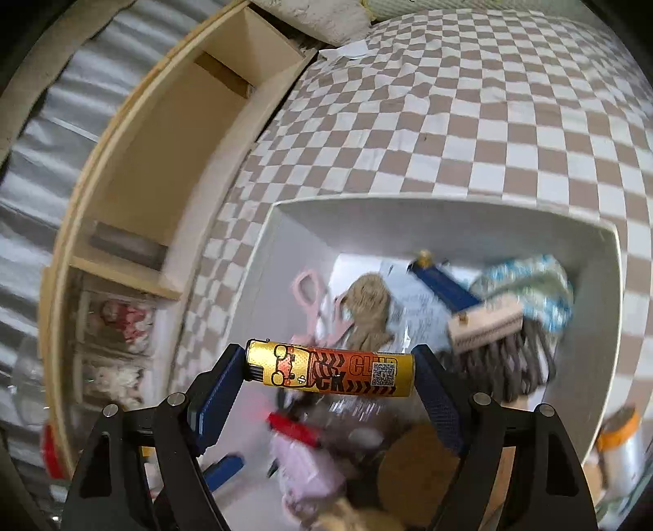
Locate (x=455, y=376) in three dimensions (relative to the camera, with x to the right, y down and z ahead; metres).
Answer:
(0.048, 0.036, 0.081)

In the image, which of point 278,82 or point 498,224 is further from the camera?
point 278,82

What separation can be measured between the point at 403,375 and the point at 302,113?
1.676 ft

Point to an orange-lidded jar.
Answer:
[620,441]

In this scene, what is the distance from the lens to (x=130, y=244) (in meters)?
0.526

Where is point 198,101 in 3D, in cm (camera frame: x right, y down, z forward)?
(-39.2, -54.3, 53.9)

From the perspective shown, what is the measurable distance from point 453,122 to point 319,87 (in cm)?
33.7

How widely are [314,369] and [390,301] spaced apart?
0.127 metres

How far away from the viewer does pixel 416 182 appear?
266 mm

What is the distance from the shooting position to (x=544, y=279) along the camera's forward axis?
0.133 metres

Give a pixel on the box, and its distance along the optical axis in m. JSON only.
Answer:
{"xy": [261, 253], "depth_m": 0.213}

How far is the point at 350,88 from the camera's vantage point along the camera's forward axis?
37.4 cm

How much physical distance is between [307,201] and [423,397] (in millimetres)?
160

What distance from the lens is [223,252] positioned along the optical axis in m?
0.419

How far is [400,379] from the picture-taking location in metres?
0.102

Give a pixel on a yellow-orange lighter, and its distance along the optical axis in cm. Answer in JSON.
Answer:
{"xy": [331, 374], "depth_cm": 10.6}

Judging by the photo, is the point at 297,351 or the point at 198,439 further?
the point at 297,351

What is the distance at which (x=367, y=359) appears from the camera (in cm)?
10.7

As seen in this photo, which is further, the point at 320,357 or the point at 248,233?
the point at 248,233

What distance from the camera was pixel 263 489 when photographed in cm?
21.7
